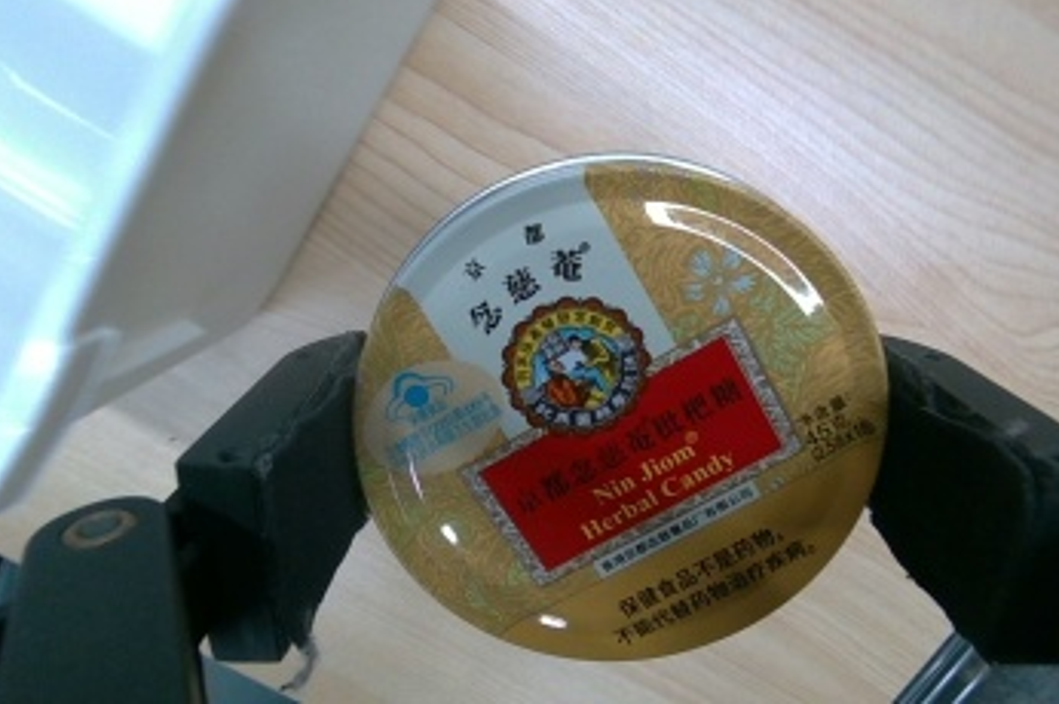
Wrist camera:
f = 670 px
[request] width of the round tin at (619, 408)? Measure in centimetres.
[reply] 6.6 cm or so.
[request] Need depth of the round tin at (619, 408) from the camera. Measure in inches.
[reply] Roughly 3.2 in.
